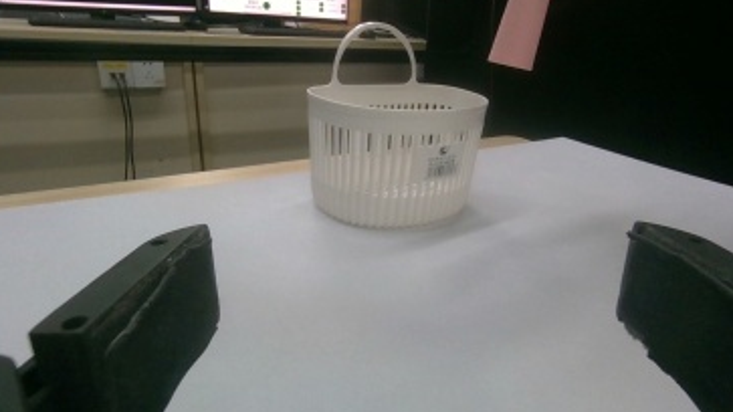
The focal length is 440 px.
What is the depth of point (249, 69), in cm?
145.6
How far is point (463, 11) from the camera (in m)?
1.36
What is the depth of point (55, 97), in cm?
119.4
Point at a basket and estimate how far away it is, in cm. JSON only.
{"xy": [392, 132], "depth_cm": 32.1}
